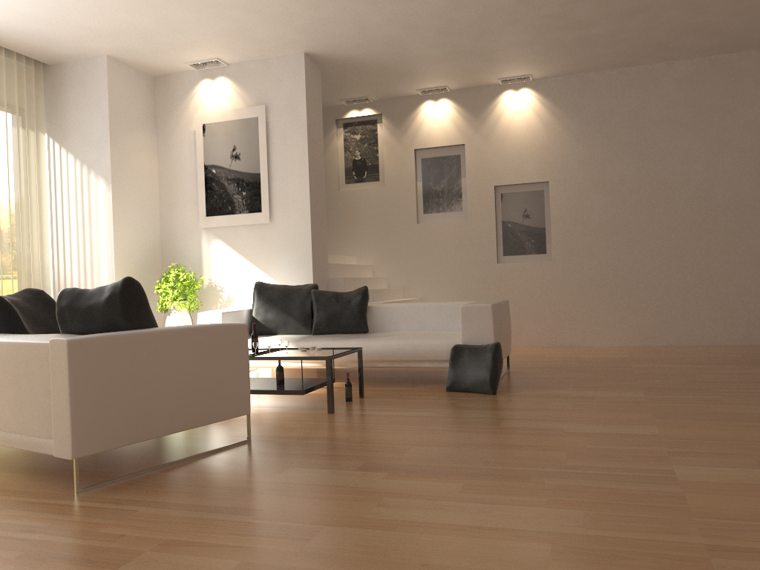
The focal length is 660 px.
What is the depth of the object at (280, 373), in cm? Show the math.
Opposite edges: (279, 361), (280, 385)
Actual size: about 20.1 cm
Apparent size = sqrt((280 - 279)^2 + (385 - 361)^2) = 24 px
Distance = focal length * actual size / apparent size = 660 * 20.1 / 24 = 552.8 cm
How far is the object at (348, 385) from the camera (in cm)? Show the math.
Opposite edges: (347, 372), (348, 401)
Actual size: about 24.1 cm
Apparent size = sqrt((348 - 347)^2 + (401 - 372)^2) = 29 px
Distance = focal length * actual size / apparent size = 660 * 24.1 / 29 = 548.5 cm
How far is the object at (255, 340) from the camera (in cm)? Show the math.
Opposite edges: (253, 322), (255, 354)
Actual size: about 26.7 cm
Apparent size = sqrt((255 - 253)^2 + (354 - 322)^2) = 32 px
Distance = focal length * actual size / apparent size = 660 * 26.7 / 32 = 550.7 cm
